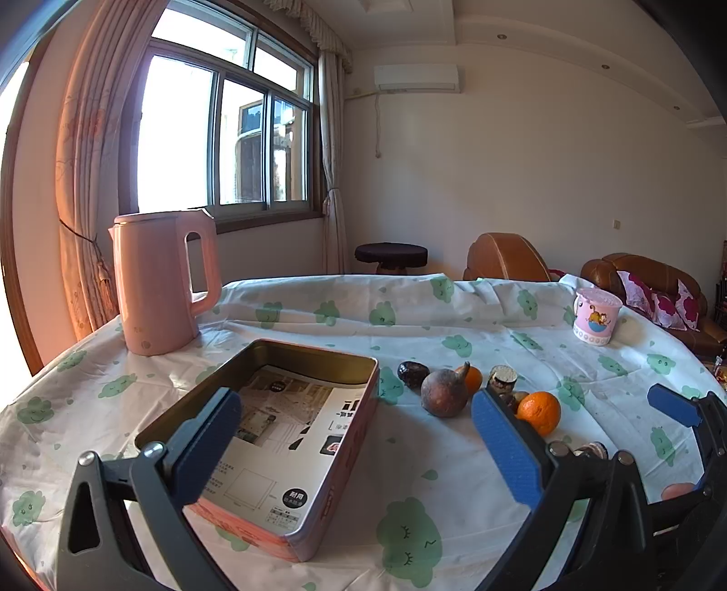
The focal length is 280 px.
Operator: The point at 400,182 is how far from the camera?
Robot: 2.35 m
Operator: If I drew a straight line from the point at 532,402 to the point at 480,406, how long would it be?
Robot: 0.16 m
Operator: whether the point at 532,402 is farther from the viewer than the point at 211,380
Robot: No
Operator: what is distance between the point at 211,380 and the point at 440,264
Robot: 2.47 m
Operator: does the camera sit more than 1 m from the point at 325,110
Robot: Yes
